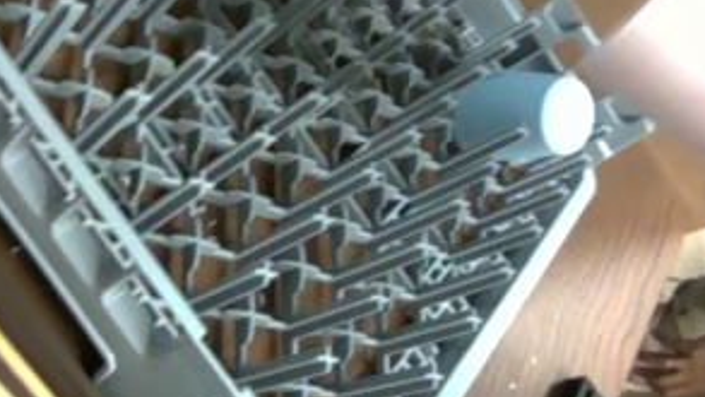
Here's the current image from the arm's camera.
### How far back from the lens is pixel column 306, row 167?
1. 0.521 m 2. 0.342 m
1.

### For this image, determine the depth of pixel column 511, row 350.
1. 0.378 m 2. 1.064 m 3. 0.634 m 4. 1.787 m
3.

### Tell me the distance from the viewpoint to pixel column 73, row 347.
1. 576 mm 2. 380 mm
2.

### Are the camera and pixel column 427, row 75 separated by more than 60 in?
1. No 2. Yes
1.

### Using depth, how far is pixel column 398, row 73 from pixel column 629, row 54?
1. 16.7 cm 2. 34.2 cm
2.

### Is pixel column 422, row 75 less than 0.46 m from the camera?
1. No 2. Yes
1.

